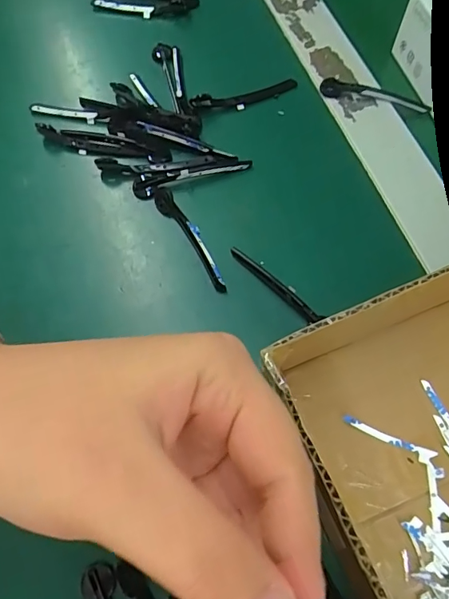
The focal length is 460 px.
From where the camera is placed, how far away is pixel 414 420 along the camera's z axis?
22.0 centimetres

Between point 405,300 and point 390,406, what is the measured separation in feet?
0.181

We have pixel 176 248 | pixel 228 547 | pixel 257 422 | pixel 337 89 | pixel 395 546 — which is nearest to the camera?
pixel 228 547

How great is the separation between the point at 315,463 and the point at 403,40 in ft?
0.959

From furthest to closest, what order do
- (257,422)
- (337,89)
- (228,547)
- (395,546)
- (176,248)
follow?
(337,89), (176,248), (395,546), (257,422), (228,547)

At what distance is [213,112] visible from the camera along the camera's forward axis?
0.995 feet

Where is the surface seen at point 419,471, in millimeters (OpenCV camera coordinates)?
(90, 80, 212)

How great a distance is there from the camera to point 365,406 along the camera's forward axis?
0.222m

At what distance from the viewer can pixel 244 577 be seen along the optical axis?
0.336 ft

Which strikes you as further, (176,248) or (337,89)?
(337,89)

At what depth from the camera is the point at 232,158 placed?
28.4 cm

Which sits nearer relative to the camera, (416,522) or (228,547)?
(228,547)

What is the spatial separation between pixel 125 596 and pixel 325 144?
0.276 meters

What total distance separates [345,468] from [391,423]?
3.2cm

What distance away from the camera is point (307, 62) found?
32.0 centimetres

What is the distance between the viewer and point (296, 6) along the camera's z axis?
342mm

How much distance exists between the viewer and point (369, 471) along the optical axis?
212mm

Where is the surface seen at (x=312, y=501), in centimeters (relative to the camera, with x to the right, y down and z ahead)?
(2.4, 5.5, 12.3)

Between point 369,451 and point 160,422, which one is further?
point 369,451

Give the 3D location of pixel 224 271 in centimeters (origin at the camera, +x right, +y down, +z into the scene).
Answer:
(0.0, -1.6, 25.7)

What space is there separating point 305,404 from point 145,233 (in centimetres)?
13.4

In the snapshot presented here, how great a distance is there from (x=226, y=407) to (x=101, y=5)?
0.342 meters

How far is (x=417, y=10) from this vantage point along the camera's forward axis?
29.5 cm
